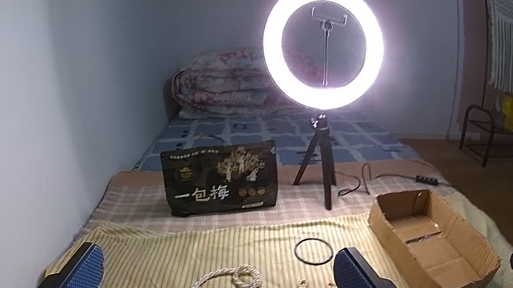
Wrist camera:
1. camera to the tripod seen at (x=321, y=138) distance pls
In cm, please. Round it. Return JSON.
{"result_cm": 57}
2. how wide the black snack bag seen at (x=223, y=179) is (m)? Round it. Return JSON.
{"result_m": 0.14}
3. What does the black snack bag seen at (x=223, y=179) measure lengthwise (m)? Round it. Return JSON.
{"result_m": 0.23}
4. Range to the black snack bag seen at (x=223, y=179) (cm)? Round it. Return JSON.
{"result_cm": 57}
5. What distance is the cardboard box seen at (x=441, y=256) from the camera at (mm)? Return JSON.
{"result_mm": 368}
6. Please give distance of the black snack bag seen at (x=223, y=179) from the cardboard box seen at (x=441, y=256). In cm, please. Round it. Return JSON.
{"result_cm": 47}
